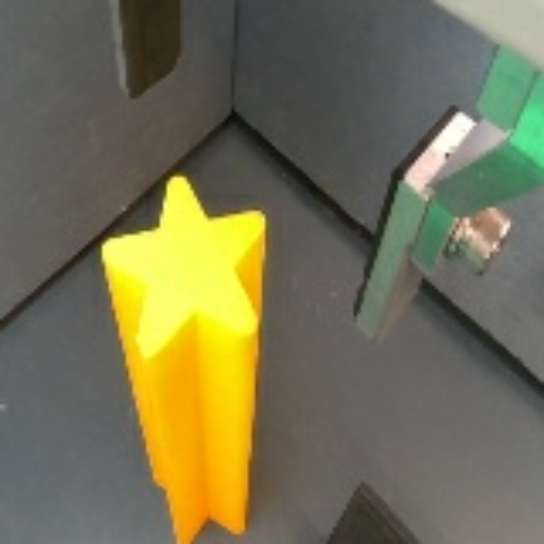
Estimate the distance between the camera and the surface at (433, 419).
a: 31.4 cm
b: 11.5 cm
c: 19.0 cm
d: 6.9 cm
a: 31.4 cm
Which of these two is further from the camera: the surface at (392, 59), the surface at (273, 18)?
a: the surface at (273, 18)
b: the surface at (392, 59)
a: the surface at (273, 18)
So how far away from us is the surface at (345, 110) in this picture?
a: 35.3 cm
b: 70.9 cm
a: 35.3 cm
